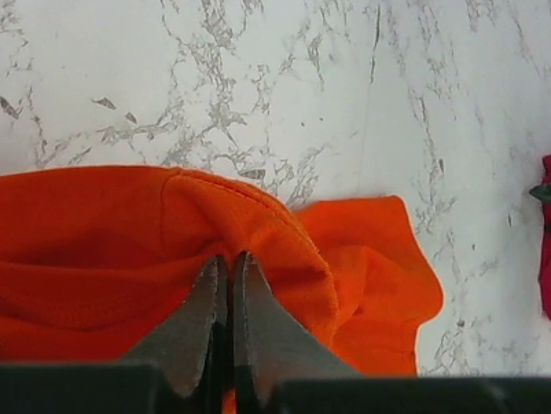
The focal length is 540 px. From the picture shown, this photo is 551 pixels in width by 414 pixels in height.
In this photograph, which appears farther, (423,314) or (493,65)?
(493,65)

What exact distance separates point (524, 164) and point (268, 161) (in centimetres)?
38.1

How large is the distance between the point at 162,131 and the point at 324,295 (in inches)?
10.40

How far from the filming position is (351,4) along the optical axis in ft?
1.71

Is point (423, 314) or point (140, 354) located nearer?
point (140, 354)

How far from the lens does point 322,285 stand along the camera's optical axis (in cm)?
15.0

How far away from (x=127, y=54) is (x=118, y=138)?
62 mm

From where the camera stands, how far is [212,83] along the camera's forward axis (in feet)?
1.36

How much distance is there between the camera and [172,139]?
1.270ft

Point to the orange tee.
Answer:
(51, 249)

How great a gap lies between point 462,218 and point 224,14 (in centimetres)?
32.6

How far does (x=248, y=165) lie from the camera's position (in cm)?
42.4

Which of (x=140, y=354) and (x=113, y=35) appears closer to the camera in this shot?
(x=140, y=354)

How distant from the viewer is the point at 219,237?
0.502 feet

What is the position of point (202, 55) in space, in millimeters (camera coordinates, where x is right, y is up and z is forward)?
(-57, 117, 412)

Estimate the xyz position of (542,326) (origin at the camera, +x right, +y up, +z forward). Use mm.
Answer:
(308, -139, 644)

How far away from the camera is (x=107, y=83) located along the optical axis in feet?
1.19

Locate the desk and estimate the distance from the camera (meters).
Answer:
[202, 8], 0.418 meters

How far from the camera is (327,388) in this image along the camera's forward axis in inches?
1.31
